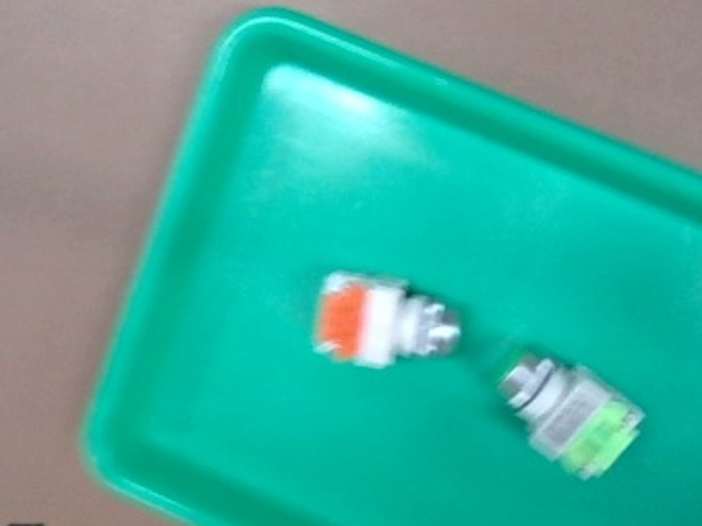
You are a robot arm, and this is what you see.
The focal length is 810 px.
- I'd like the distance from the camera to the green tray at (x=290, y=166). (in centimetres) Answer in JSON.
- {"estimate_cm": 39.2}
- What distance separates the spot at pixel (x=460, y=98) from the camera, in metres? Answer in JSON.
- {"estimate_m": 0.360}
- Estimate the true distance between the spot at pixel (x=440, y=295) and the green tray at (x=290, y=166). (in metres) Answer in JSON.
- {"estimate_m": 0.096}
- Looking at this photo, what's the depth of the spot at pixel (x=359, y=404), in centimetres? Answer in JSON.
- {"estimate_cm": 40.8}
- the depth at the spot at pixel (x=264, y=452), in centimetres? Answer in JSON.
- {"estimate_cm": 41.8}
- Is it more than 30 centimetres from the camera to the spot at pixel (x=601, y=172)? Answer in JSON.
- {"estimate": true}
